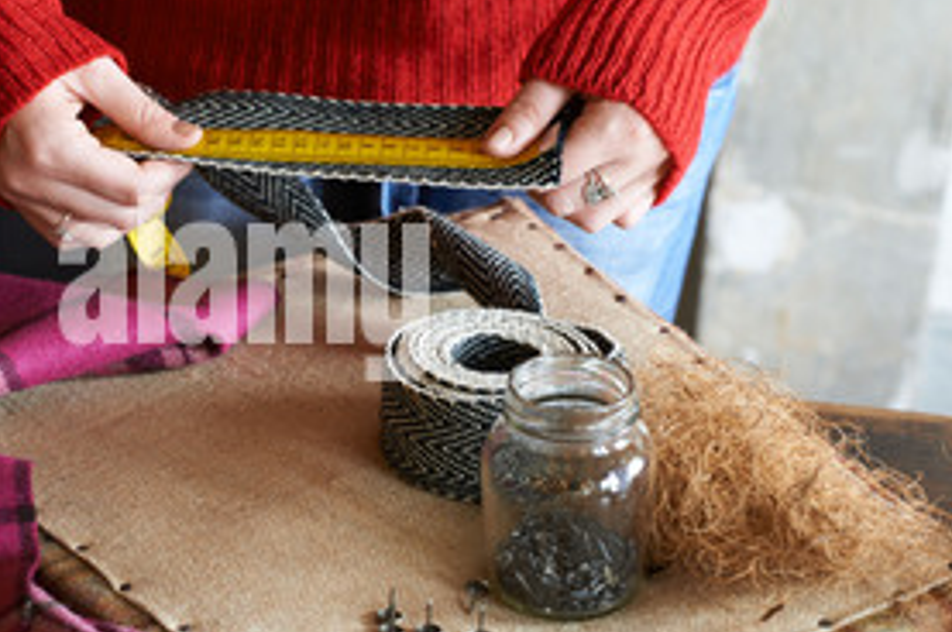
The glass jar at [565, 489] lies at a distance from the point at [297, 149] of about 0.22 m.
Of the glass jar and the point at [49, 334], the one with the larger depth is the point at [49, 334].
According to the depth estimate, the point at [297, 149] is 1.31 m from the camera.
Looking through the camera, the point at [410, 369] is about 1.29 m away.
